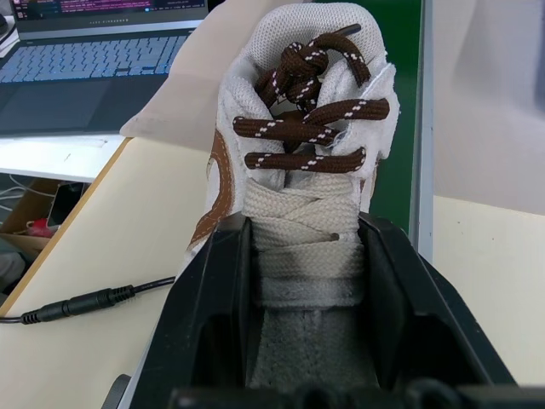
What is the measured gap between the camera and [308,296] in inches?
3.13

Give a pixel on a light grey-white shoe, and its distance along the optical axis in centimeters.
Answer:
[298,128], 9.2 centimeters

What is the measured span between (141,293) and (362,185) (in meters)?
0.15

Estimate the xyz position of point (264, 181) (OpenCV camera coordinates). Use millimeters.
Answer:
(-2, -6, 94)

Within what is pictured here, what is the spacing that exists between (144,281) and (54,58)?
44.0 centimetres

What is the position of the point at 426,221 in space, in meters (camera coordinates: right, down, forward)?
(0.057, 0.006, 0.123)

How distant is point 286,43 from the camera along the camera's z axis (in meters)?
0.11

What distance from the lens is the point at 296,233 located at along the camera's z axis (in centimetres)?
8.5

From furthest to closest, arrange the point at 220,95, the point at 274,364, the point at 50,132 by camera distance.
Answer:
the point at 50,132, the point at 220,95, the point at 274,364

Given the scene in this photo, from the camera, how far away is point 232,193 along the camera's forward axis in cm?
10.5

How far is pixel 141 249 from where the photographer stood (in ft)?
0.68

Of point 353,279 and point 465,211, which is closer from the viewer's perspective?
point 353,279

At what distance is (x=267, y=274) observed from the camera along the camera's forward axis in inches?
3.26

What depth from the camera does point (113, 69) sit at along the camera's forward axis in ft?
1.45

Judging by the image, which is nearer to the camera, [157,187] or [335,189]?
[335,189]

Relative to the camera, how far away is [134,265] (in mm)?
202

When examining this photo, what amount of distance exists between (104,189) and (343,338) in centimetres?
21.3

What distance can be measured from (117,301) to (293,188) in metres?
0.14
